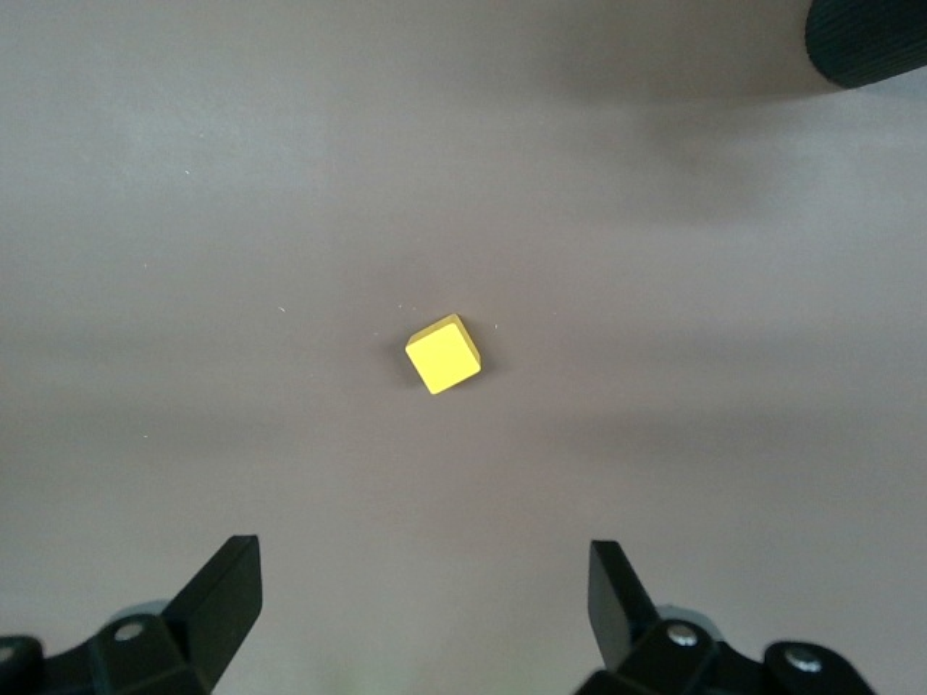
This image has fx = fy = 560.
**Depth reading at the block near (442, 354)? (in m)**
0.48 metres.

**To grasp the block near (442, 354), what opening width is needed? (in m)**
0.05 metres.

